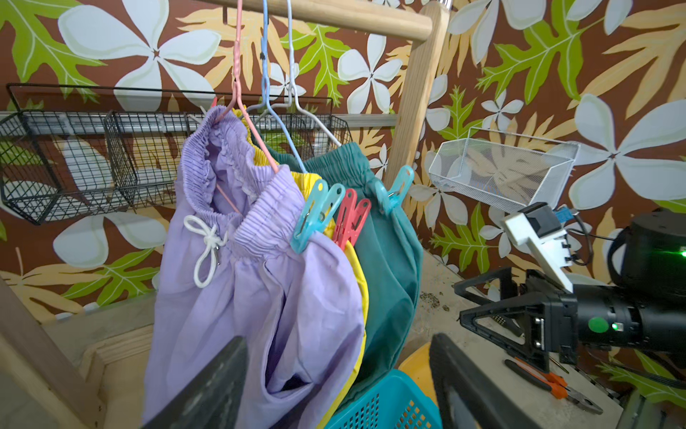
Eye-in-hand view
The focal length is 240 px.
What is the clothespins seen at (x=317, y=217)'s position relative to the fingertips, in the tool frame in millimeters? 17 to the left, 7 up and 91 forward
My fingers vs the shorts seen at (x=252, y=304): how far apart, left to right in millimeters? 84 to the left
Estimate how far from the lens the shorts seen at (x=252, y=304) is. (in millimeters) 226
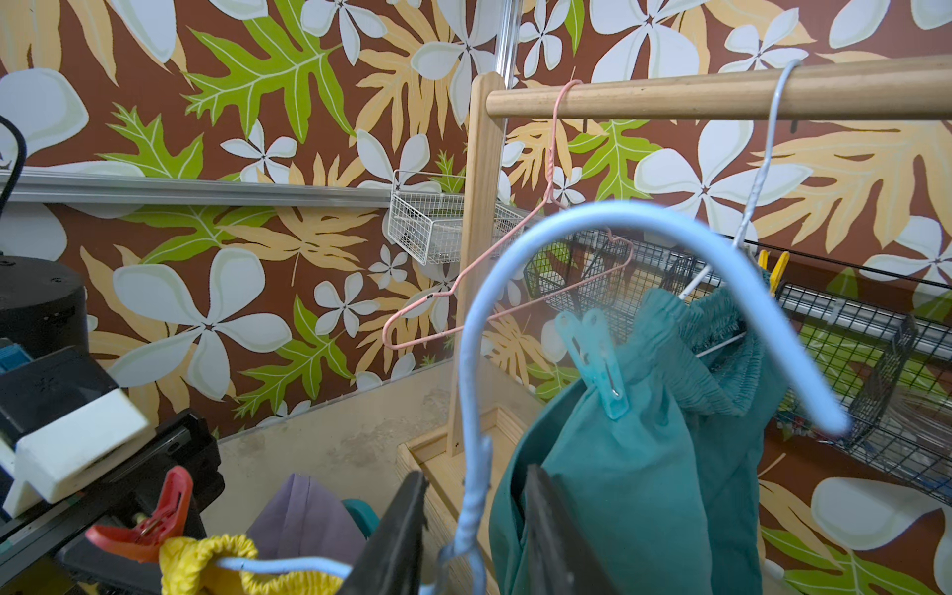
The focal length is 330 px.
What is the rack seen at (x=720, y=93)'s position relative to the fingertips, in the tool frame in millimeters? 171 to the right, 102 up and 208 forward
